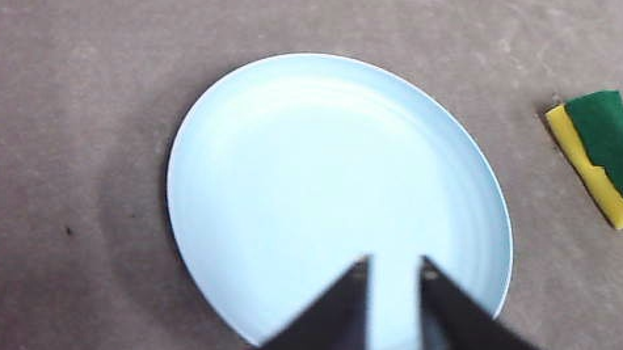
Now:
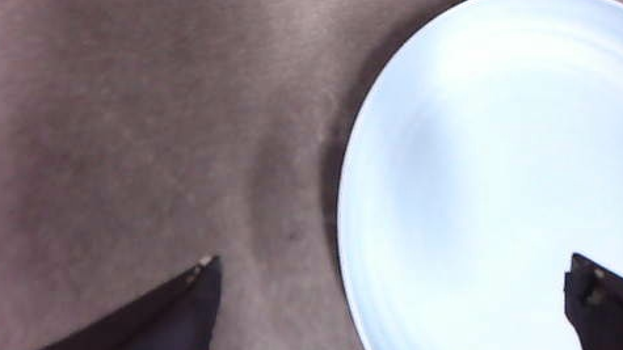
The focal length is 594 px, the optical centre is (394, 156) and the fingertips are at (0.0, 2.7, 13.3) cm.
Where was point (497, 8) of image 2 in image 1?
[290, 67]
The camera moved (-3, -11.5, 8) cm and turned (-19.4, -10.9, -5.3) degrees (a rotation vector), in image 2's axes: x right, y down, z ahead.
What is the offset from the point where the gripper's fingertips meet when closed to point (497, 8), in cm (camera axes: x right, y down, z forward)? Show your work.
Same point in image 1: (290, 67)
Lens distortion: small
With the camera's turn undone = (290, 67) rotated by (19.4, 10.9, 5.3) degrees = (419, -161)
Disparity in y = -161 - 8 = -169 px
Pixels from centre = -161 - 156 = -317 px
Depth = (focal length × move down - pixels from centre × move ahead) / disparity = (594 × (-11.5) - (-317) × 8) / (-169) = (-6831 - (-2536)) / (-169) = -4295 / (-169) = 25.4 cm
Right of the camera = (x - centre x) × depth / focal length = (497 - 394) × 25.4 / 594 = 4.4 cm
Down from the camera = (y - centre y) × depth / focal length = (8 - 156) × 25.4 / 594 = -6.3 cm
Offset = (right, down, depth) - fingertips = (4.4, -6.3, 25.4) - (0.0, 2.7, 13.3) = (4.4, -9.0, 12.1) cm
Is that point where the fingertips would close? no
